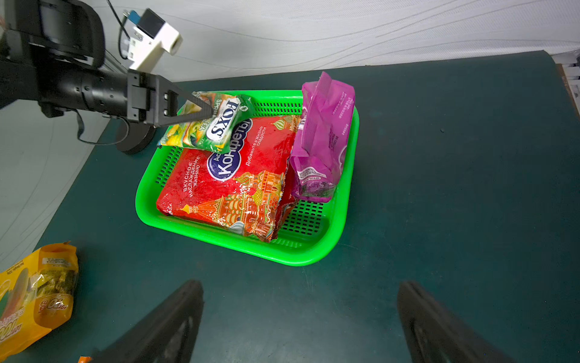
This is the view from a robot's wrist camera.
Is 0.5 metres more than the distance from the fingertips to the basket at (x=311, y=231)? yes
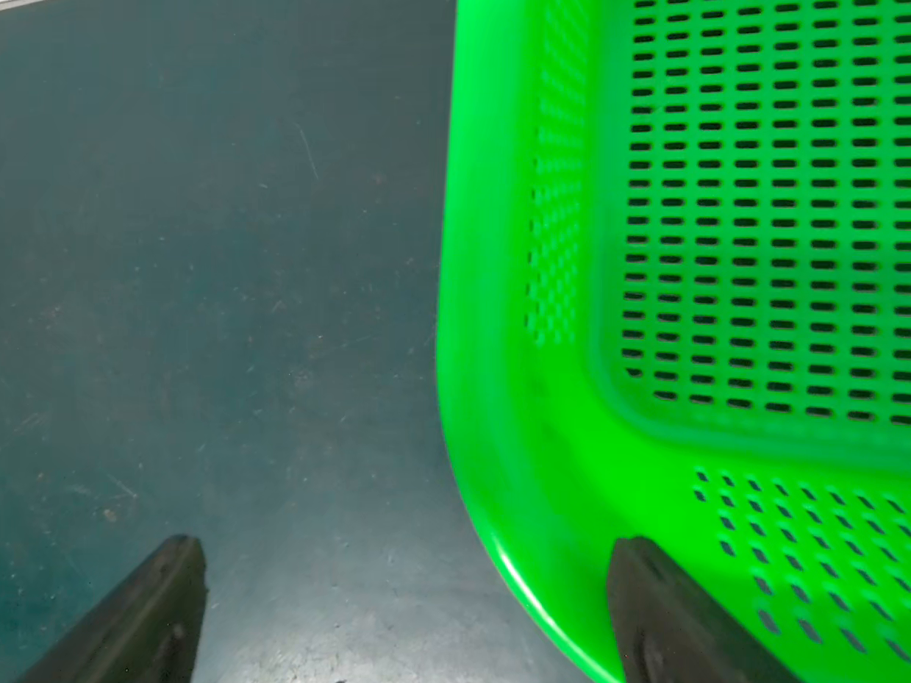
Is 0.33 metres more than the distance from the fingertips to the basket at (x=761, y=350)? yes
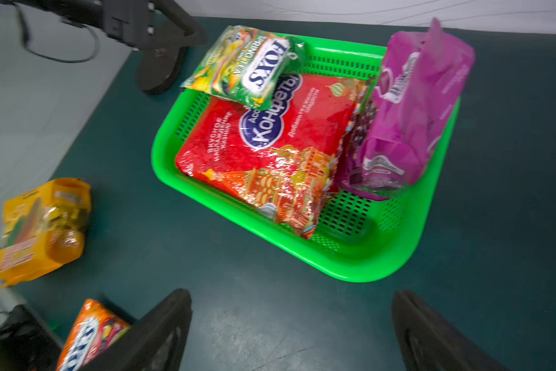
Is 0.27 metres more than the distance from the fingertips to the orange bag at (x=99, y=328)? no
